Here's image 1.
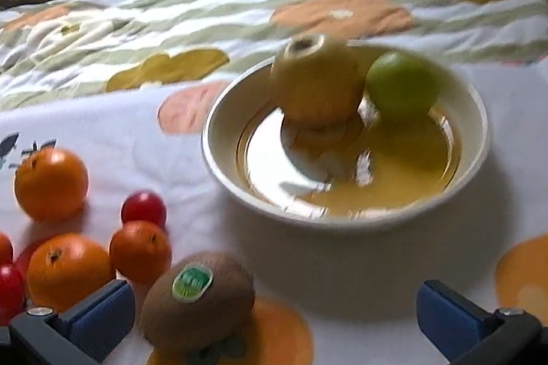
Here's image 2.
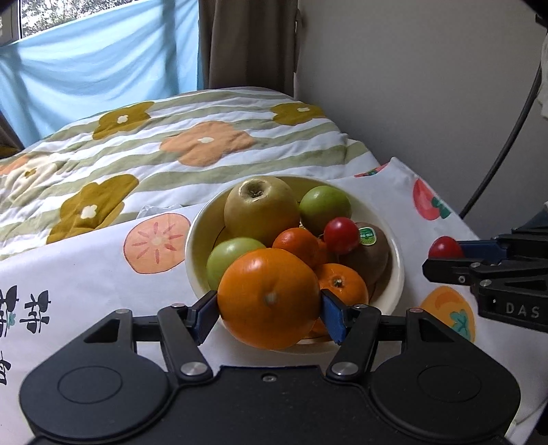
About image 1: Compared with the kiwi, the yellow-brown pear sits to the right in the photo.
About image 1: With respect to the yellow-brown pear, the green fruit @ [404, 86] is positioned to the right in the frame.
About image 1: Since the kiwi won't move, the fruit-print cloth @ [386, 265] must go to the left in the image to meet it.
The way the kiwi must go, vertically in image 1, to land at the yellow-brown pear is up.
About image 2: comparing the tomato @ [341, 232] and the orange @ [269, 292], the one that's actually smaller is the tomato.
